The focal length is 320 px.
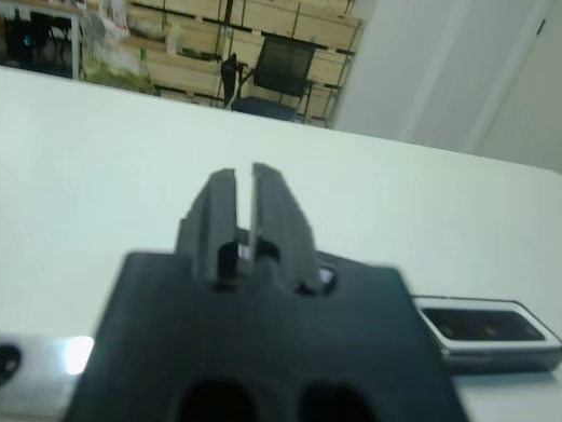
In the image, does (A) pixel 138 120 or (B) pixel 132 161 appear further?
(A) pixel 138 120

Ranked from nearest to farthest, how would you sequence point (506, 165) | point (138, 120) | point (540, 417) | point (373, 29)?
point (540, 417)
point (138, 120)
point (506, 165)
point (373, 29)

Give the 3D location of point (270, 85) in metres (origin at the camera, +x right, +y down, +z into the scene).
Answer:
(-0.081, -0.941, 2.370)

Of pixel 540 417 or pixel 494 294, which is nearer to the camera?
pixel 540 417

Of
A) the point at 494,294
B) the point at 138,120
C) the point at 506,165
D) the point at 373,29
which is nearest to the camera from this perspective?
the point at 494,294

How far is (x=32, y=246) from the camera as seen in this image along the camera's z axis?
0.697 feet

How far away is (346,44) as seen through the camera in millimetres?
2564

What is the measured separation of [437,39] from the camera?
2462 millimetres

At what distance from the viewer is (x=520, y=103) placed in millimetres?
2603

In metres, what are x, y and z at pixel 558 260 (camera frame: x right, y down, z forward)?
(0.330, 0.059, 0.419)

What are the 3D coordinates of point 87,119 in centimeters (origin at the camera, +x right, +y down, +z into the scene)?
(-29.1, -13.9, 44.6)

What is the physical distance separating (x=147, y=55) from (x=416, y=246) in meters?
2.568

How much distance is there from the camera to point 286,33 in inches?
96.45

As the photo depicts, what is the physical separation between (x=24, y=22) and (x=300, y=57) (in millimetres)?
2532

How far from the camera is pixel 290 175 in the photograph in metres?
0.450

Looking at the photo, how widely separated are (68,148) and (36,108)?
156mm

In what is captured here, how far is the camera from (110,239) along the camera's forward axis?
0.242 metres

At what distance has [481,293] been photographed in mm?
315

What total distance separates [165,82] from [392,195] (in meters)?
2.426

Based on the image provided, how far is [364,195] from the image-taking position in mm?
449

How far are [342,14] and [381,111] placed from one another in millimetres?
805

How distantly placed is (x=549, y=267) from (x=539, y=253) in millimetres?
33

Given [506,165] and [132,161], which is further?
[506,165]
